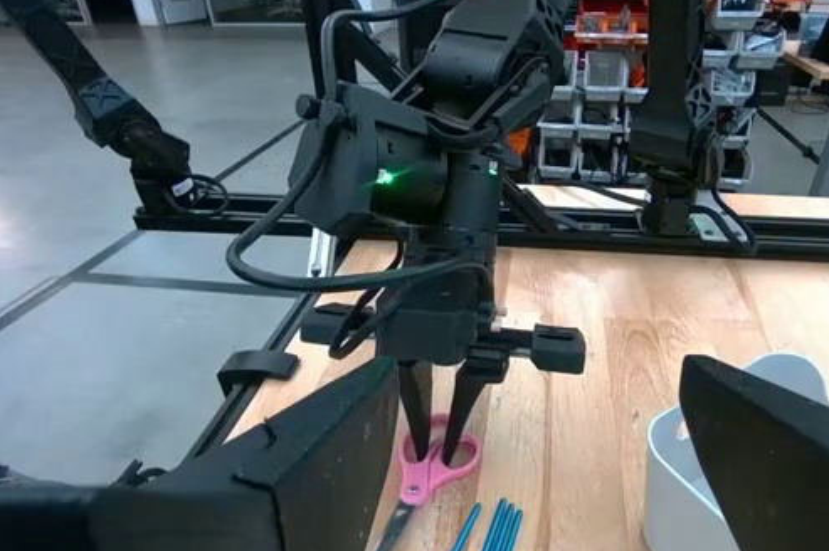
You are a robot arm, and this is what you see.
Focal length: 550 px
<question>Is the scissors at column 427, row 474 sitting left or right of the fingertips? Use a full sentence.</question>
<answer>Relative to the gripper, the scissors at column 427, row 474 is on the left.</answer>
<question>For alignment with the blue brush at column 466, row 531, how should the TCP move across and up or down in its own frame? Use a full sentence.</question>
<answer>The alignment correction needed for the blue brush at column 466, row 531 in the end effector's frame is 2.3 cm left and 19.6 cm down.</answer>
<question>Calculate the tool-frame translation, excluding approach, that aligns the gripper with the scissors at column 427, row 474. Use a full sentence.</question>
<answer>To line the gripper up with the scissors at column 427, row 474 in its own frame, it should move 5.0 cm left and 18.7 cm down.</answer>
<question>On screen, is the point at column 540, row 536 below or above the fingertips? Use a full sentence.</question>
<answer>The point at column 540, row 536 appears below the fingertips in the picture.</answer>
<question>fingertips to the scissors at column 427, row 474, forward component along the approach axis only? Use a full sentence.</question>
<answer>The remaining forward travel before the fingers are even with the scissors at column 427, row 474 is 19.5 cm.</answer>
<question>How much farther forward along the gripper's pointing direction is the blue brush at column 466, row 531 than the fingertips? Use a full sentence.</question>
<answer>The blue brush at column 466, row 531 lies ahead of the gripper tips, along the gripper axis, by 15.6 cm.</answer>
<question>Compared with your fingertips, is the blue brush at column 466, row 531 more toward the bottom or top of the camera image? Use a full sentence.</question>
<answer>The blue brush at column 466, row 531 is closer to the bottom edge than the fingertips.</answer>
